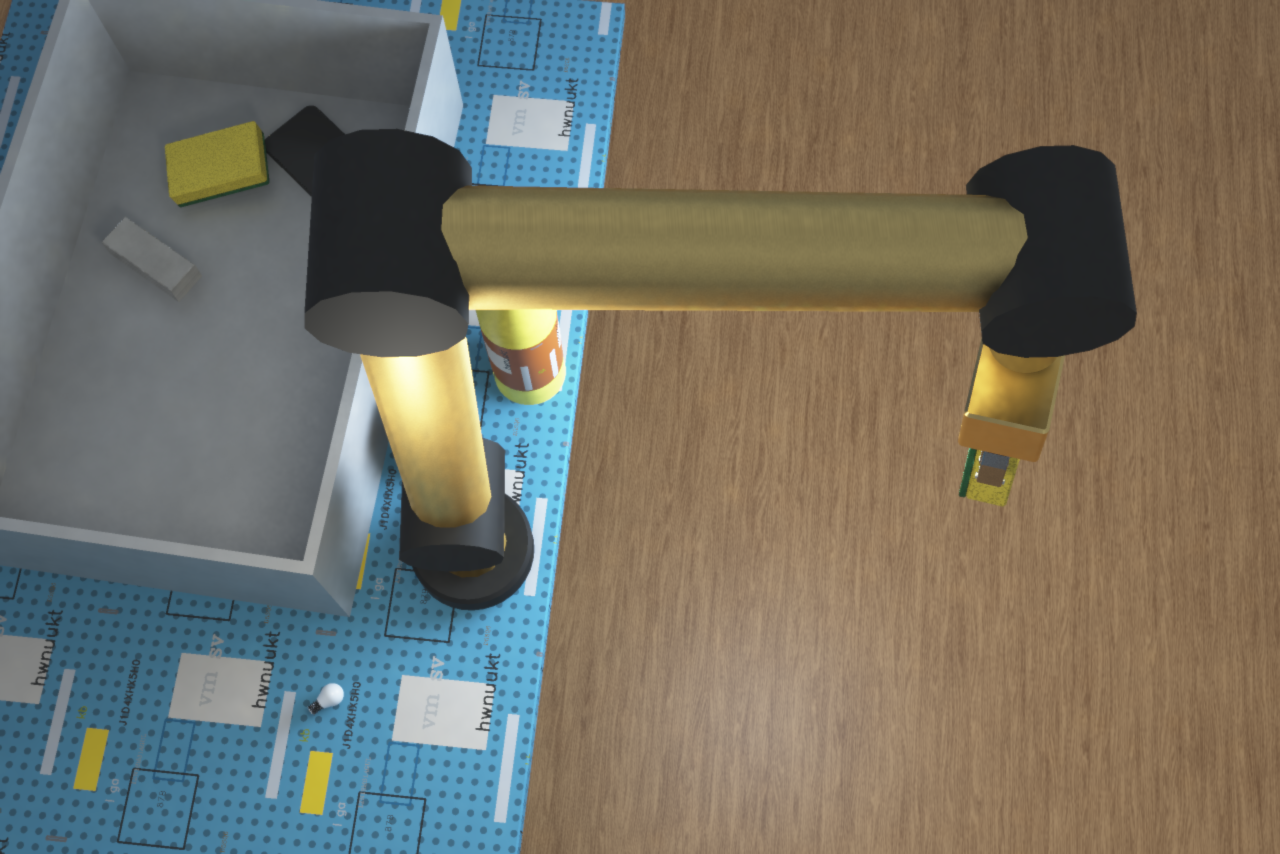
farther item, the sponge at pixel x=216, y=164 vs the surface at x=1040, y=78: the surface at x=1040, y=78
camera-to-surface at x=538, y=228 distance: 0.85 meters
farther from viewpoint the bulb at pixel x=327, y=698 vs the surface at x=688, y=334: the surface at x=688, y=334
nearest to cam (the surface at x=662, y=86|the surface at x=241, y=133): the surface at x=241, y=133
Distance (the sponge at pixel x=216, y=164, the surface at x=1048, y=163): 1.02 meters
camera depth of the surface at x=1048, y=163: 0.91 meters
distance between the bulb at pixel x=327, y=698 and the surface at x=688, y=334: 1.27 meters
